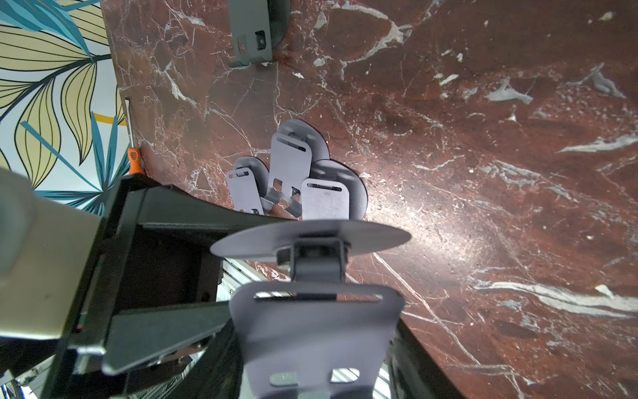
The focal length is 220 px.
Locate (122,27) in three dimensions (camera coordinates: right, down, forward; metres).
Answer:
(-0.345, -0.284, 0.403)

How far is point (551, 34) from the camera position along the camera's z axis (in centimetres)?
14.0

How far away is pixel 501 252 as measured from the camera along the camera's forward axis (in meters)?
0.19

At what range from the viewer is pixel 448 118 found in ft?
0.59

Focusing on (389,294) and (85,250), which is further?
(85,250)

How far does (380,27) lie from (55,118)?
66.9cm

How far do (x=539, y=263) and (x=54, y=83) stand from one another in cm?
80.6

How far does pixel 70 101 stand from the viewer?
0.48 metres

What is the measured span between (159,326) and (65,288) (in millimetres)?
45

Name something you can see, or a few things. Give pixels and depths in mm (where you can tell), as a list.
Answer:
- phone stand (310, 238)
- slotted back plate (315, 321)
- orange-handled screwdriver (133, 157): 507 mm

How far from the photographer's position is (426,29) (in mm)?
172

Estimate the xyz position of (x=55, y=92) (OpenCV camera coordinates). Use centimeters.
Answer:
(-53.2, -20.1, 46.2)

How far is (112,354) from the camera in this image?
90 mm

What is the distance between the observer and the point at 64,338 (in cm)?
9.6

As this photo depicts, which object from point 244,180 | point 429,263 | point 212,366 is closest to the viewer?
point 212,366

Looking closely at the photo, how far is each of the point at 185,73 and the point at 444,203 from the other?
38.8 cm

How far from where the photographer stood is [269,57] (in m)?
0.23

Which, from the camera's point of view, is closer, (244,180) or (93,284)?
(93,284)
